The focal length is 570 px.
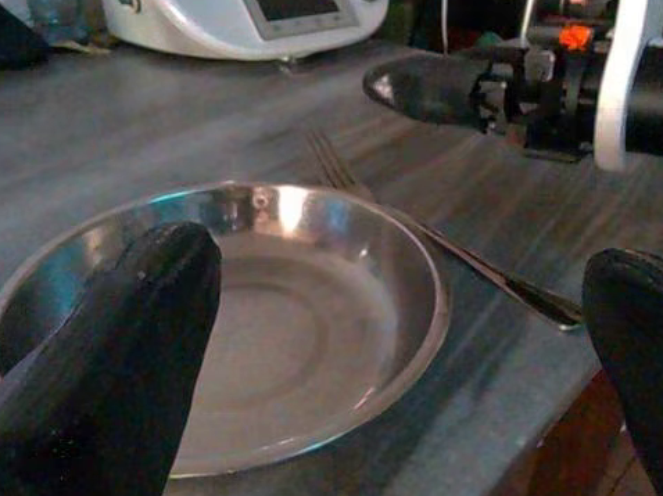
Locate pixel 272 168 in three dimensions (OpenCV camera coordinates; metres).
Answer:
(-0.037, -0.050, 0.357)

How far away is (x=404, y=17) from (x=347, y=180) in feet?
1.983

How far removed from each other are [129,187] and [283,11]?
27.8 cm

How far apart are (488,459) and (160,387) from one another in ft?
0.439

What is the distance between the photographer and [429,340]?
0.599ft

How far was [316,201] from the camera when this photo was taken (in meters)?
0.261

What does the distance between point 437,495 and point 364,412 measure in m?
0.036

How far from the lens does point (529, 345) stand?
0.715 ft

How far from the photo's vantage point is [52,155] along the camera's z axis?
1.232 feet

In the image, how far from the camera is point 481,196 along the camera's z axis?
1.063 ft

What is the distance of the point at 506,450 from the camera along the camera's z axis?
7.10 inches

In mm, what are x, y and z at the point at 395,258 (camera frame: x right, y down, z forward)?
(27, 4, 236)

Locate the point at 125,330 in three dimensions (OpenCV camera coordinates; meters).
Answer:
(-0.024, 0.010, 0.069)

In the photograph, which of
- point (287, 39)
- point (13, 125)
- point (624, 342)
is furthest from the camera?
point (287, 39)

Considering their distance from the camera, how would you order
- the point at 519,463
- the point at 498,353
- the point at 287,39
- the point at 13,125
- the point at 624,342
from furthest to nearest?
the point at 287,39, the point at 13,125, the point at 498,353, the point at 519,463, the point at 624,342

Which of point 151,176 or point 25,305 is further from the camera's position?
point 151,176

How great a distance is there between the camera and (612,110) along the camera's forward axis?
0.207 meters

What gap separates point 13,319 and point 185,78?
375 millimetres

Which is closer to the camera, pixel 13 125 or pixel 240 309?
pixel 240 309

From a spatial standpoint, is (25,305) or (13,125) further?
(13,125)

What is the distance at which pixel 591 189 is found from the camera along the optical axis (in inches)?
13.02

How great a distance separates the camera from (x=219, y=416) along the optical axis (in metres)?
0.193

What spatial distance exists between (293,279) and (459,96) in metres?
0.112
